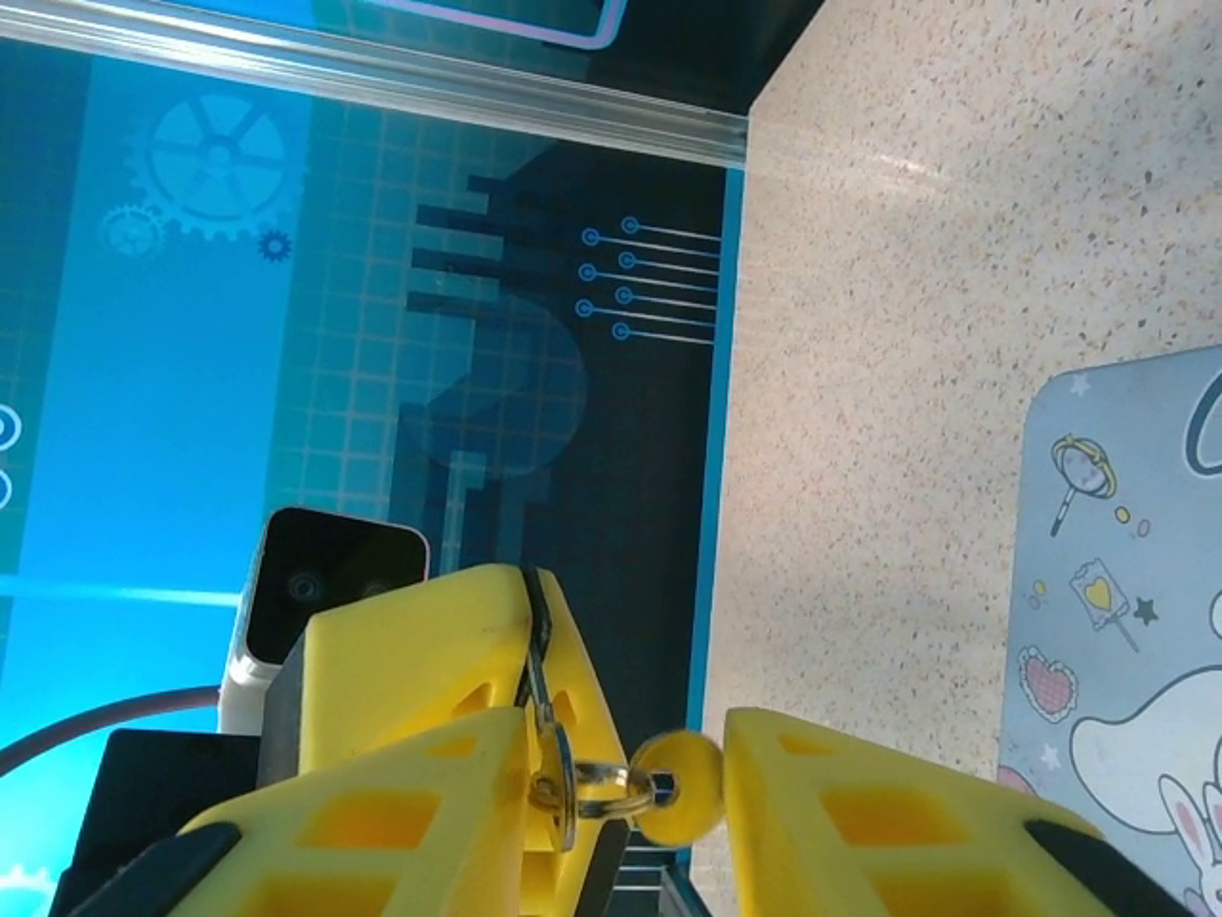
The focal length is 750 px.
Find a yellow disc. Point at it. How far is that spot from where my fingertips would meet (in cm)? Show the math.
Where the fingertips would meet: pixel (624, 743), depth ≈ 9.3 cm
Yellow disc: pixel (690, 755), depth ≈ 9.8 cm
Forward = object depth - fingertip depth = 9.8 - 9.3 = 0.5 cm
Right of the fingertips ≈ 0.9 cm
Down from the fingertips ≈ 0.3 cm
Straight-line distance = sqrt(forward^2 + right^2 + down^2) = sqrt(0.5^2 + 0.9^2 + 0.3^2) = 1.1 cm
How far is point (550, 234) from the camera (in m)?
0.743
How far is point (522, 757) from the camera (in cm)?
8.8
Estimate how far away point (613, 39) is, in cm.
65.7
